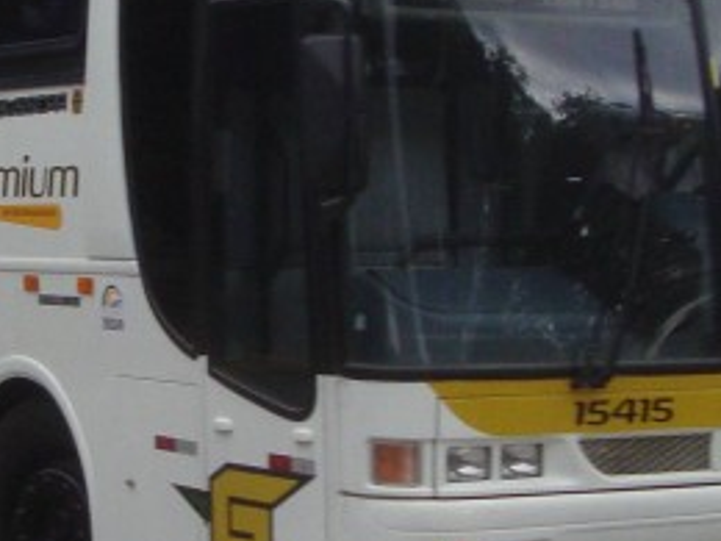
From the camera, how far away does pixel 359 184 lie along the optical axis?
805 centimetres

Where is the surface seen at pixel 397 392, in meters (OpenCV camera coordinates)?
(0.12, 0.40, 8.03)

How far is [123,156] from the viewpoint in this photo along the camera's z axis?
9.31 metres

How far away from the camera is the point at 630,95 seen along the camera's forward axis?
8583 millimetres

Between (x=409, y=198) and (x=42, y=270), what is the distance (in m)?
2.28

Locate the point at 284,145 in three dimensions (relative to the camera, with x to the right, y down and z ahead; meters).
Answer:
(-0.26, -0.43, 8.48)

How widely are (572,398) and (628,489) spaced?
0.39 metres

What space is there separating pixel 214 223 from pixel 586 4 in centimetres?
152

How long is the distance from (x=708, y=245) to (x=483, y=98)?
99 cm

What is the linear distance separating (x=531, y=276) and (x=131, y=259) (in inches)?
67.8

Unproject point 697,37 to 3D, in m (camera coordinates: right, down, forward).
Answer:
(1.18, -0.82, 8.76)

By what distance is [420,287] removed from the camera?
8.15m

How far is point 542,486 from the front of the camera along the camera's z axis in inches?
324

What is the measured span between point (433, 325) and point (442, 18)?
41.4 inches

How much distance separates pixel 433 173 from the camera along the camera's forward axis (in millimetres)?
8228

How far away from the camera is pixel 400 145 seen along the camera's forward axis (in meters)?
8.19

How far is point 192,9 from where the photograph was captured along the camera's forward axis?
353 inches

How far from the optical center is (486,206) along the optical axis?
8275 millimetres
